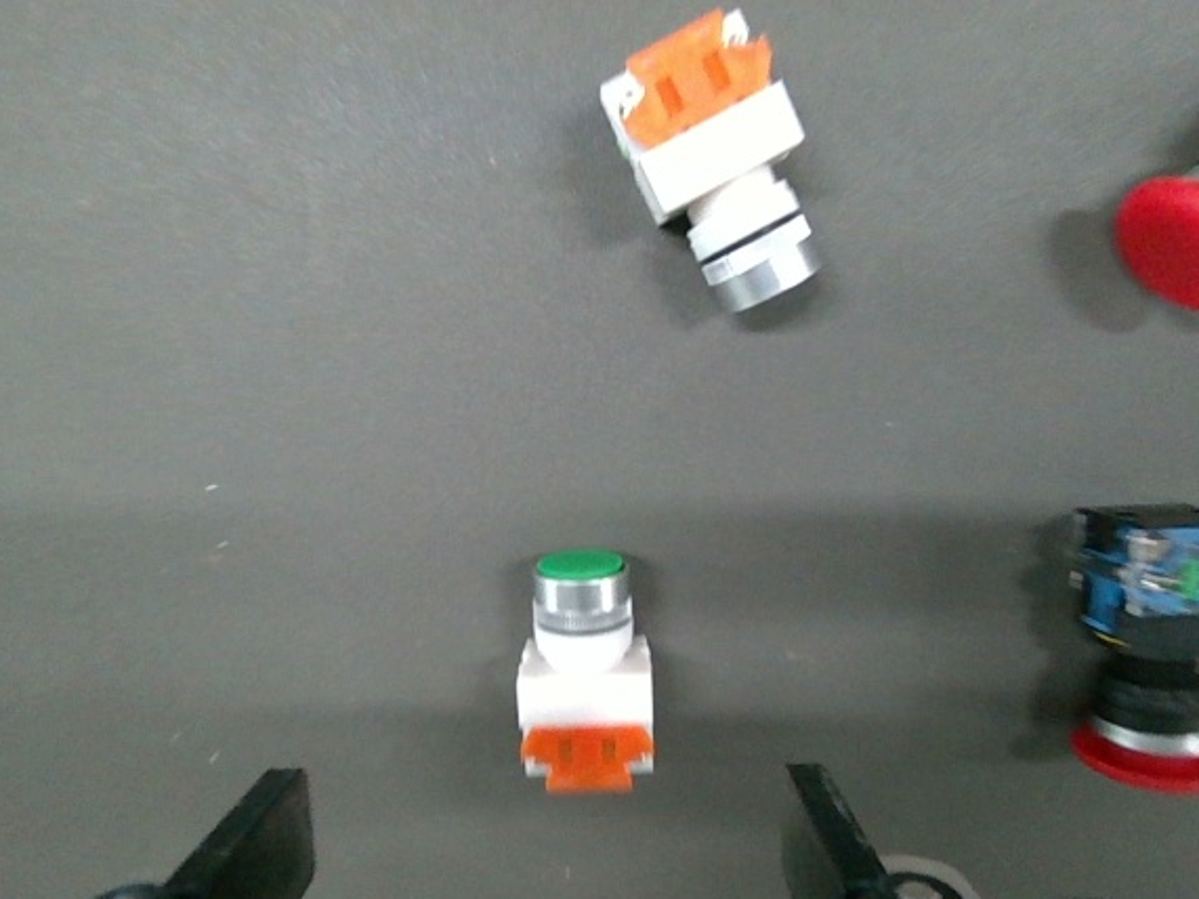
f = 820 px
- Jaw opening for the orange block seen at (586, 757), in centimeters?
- 1.8 centimeters
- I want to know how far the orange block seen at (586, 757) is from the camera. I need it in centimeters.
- 22.1 centimeters
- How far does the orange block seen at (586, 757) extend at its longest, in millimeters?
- 34 millimeters
